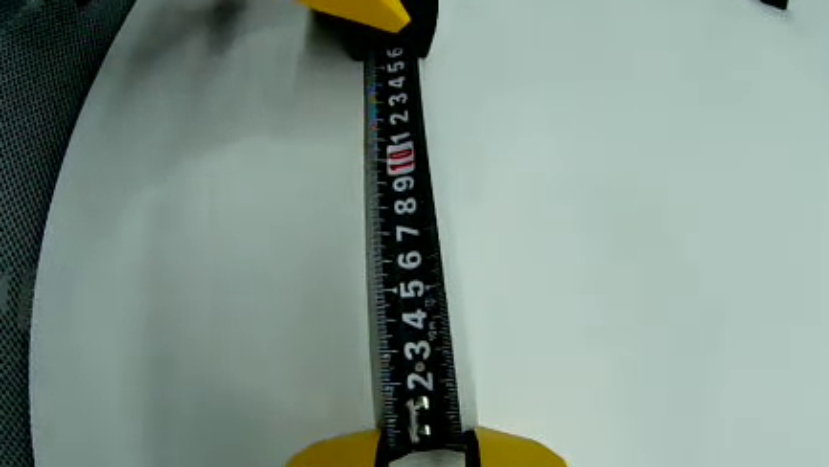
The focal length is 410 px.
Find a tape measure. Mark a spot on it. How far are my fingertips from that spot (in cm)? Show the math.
Where the fingertips would meet: pixel (438, 415), depth ≈ 12.5 cm
Tape measure: pixel (412, 341), depth ≈ 11.8 cm
Ahead = object depth - fingertip depth = 11.8 - 12.5 = -0.7 cm
Right of the fingertips ≈ -0.8 cm
Down from the fingertips ≈ -2.8 cm
Total distance = √(ahead² + right² + down²) = √((-0.7)² + (-0.8)² + (-2.8)²) = 3.0 cm
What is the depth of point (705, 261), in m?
0.149
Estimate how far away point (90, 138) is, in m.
0.169
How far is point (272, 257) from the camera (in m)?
0.147
